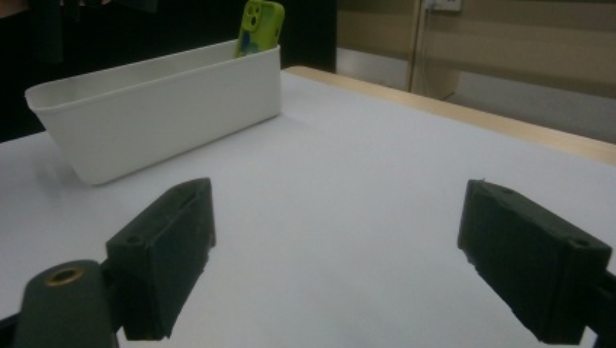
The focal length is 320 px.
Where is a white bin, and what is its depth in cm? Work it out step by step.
Position in the image: (130, 113)
Endpoints: (54, 137), (280, 86)
Size in the image = √((280 − 54)² + (137 − 86)²) = 232 px
True size ≈ 25.6 cm
Depth = focal length × true size ÷ size in the image = 320 × 25.6 ÷ 232 = 35.3 cm
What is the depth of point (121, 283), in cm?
6.4
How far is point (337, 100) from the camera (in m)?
0.490
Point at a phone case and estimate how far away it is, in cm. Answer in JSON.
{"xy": [268, 21], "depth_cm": 41.2}
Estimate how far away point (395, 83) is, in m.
2.330
